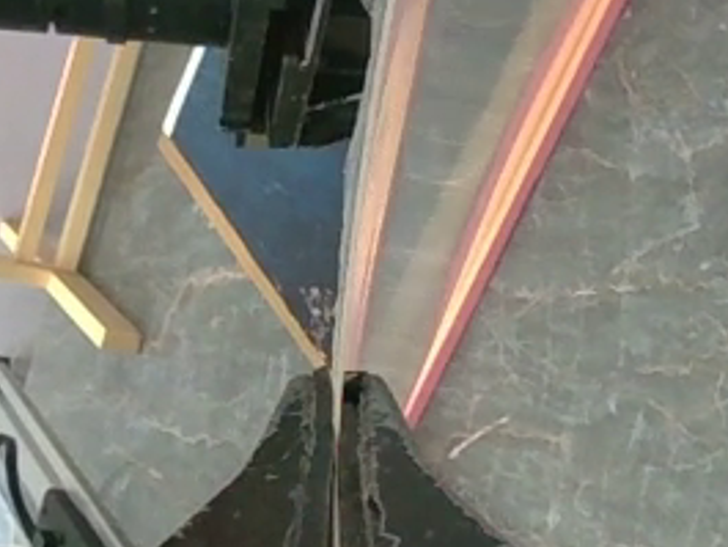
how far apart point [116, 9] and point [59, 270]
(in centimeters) 44.0
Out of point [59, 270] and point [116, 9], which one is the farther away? point [59, 270]
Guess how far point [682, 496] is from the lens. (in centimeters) 33.5
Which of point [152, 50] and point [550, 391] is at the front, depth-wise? point [550, 391]
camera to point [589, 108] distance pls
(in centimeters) 40.0
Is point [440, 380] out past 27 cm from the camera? yes
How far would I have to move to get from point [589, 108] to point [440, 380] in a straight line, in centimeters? 11.2
